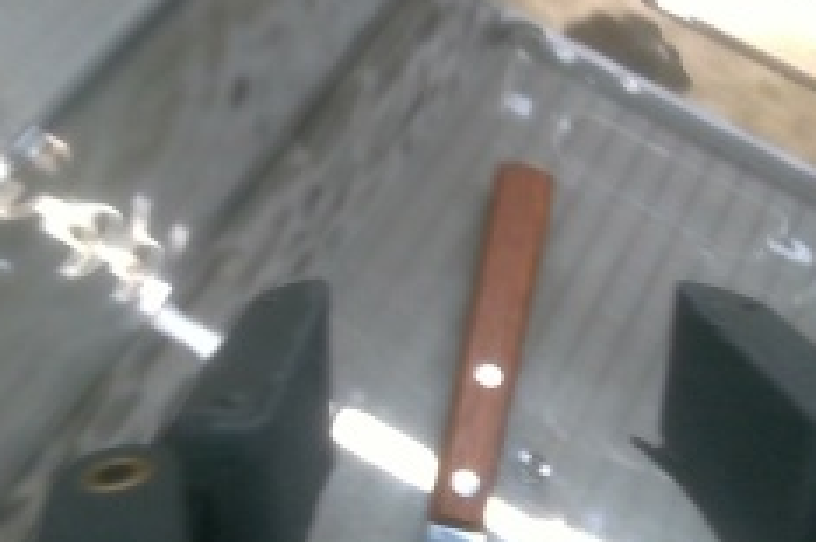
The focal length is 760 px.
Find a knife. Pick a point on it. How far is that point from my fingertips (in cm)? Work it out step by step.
Where the fingertips would meet: pixel (489, 346), depth ≈ 11.2 cm
Knife: pixel (516, 229), depth ≈ 20.5 cm
Forward = object depth - fingertip depth = 20.5 - 11.2 = 9.3 cm
Right of the fingertips ≈ 1.5 cm
Down from the fingertips ≈ -2.5 cm
Total distance = √(forward² + right² + down²) = √(9.3² + 1.5² + (-2.5)²) = 9.7 cm
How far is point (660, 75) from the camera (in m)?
0.234
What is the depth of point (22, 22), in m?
0.231
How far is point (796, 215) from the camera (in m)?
0.229
